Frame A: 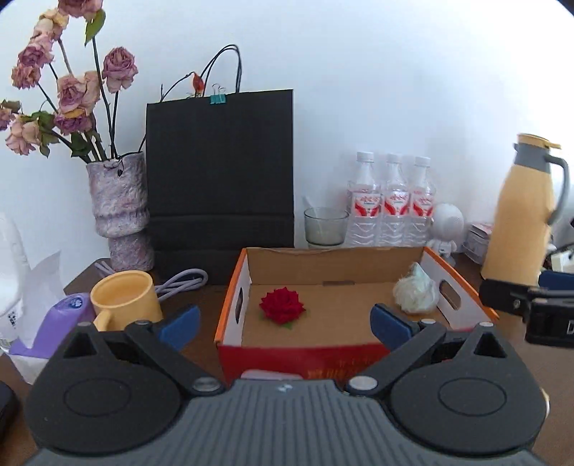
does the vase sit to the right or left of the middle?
Left.
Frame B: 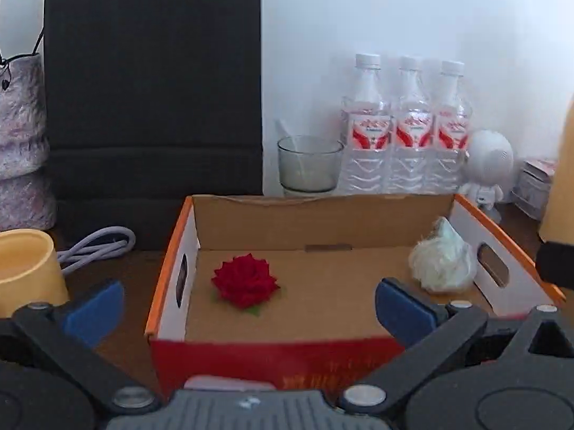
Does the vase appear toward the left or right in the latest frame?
Left.
